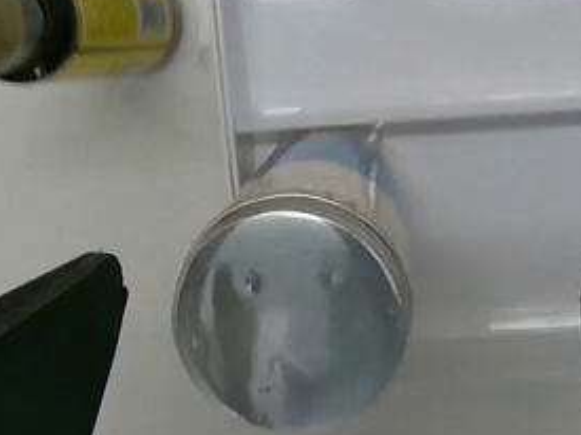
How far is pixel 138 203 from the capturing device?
36.5cm

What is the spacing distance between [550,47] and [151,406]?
0.236m

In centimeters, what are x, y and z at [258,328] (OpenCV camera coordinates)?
(-0.7, 2.7, 20.3)

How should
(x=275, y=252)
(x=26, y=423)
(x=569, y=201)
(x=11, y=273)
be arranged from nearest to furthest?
(x=26, y=423) < (x=275, y=252) < (x=569, y=201) < (x=11, y=273)

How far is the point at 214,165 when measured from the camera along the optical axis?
0.357 metres

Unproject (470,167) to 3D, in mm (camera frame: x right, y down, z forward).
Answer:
(74, -20, 336)

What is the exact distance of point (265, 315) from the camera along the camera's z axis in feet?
0.664

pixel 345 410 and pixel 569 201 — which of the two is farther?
pixel 569 201

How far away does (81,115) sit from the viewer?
0.359m

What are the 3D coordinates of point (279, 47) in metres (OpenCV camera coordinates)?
(-0.004, -0.068, 0.334)

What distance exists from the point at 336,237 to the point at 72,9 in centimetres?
10.8

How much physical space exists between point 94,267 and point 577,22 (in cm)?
24.1

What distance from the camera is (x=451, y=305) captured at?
352mm

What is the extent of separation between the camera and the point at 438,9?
322 mm

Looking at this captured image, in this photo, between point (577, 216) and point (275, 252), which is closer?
point (275, 252)

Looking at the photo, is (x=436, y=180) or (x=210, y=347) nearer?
(x=210, y=347)

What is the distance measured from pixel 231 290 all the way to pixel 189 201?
0.164 meters

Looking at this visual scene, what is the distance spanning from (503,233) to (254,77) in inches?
4.78

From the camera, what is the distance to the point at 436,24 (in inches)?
12.72

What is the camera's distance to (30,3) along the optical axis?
0.227m

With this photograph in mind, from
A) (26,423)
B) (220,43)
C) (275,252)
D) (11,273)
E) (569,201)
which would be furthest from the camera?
(11,273)

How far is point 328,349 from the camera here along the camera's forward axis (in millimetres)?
202
